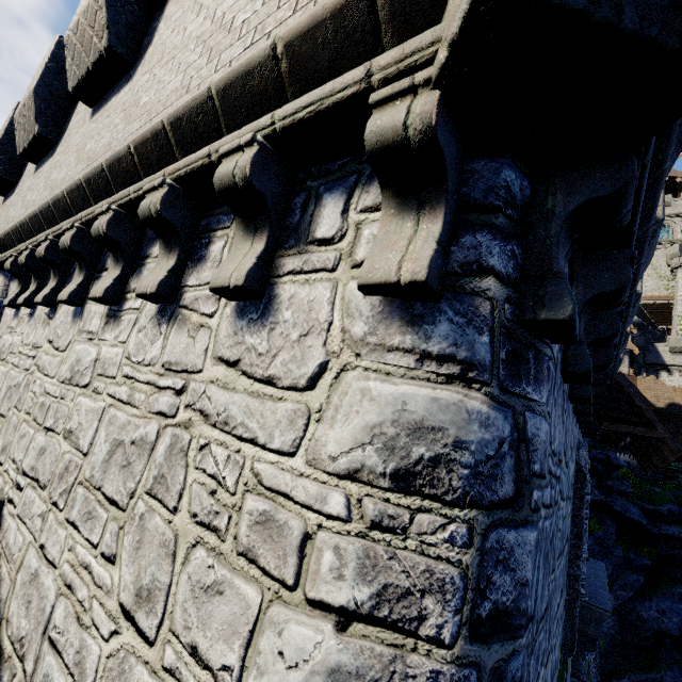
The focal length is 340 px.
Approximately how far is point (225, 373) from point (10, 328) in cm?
592

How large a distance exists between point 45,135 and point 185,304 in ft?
19.3

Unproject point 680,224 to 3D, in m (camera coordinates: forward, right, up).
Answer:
(51.31, 51.07, 17.56)

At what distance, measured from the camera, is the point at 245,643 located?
137 cm

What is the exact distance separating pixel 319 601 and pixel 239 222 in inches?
77.5

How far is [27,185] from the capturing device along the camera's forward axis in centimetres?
646

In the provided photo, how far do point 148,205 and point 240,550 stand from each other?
2.36 metres

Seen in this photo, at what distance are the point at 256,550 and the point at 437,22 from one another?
7.59 ft

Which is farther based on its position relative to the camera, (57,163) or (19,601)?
(57,163)

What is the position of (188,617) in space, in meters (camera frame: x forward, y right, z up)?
(1.58, -0.71, -1.28)

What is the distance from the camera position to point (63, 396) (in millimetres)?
3295

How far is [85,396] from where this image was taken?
9.80 feet

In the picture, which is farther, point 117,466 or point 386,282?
point 117,466

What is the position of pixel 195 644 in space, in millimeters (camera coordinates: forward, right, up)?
(1512, -645, -1344)

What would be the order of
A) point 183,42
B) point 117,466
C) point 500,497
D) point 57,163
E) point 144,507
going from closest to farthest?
point 500,497
point 144,507
point 117,466
point 183,42
point 57,163

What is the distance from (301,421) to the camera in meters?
1.53

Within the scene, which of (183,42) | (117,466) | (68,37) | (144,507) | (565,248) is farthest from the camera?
(68,37)

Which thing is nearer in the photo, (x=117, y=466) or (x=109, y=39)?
(x=117, y=466)

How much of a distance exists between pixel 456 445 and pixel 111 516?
2254mm

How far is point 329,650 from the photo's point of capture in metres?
1.20

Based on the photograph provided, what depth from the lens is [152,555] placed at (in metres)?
1.85

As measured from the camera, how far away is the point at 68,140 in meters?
5.17

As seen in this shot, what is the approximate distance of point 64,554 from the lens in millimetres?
2410
